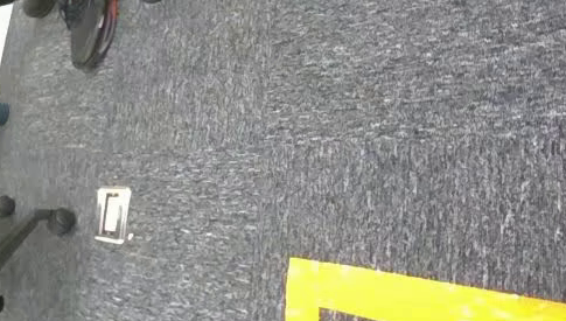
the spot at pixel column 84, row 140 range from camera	98.0 cm
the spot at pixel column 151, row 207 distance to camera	81.0 cm
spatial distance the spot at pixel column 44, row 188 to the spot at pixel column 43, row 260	15.6 cm
